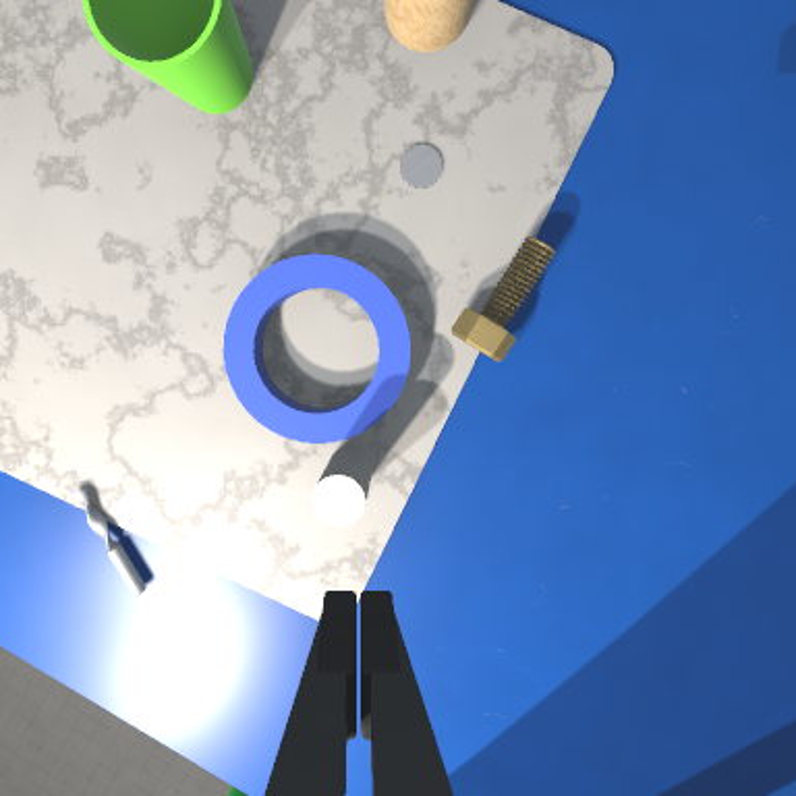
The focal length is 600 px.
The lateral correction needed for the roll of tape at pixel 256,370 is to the left.
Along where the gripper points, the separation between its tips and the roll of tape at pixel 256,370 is 9.3 inches.
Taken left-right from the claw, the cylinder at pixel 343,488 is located 0.3 inches left.
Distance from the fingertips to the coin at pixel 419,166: 11.6 inches.
